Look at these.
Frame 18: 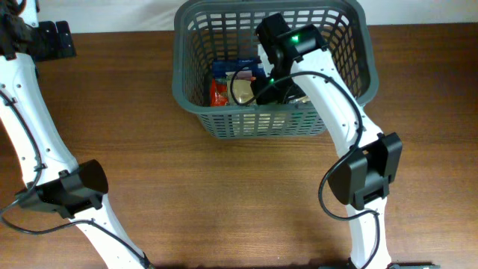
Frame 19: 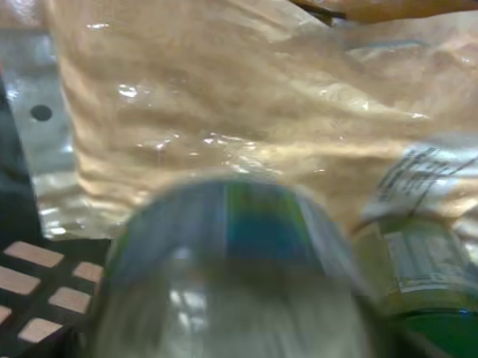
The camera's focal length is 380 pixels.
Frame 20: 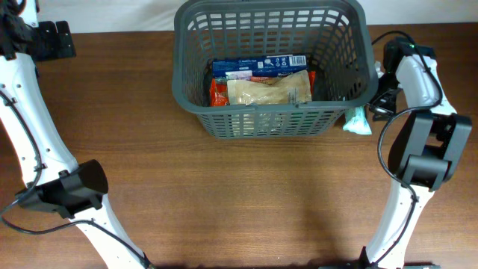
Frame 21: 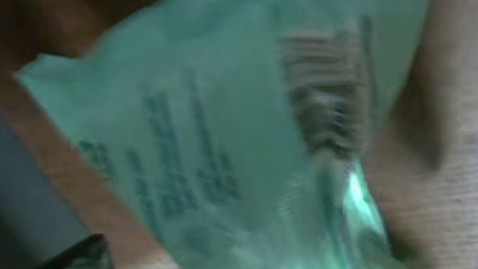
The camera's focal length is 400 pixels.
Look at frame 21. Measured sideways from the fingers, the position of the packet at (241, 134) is 0.009 meters left.
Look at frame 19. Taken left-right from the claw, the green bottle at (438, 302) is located 0.077 meters right.
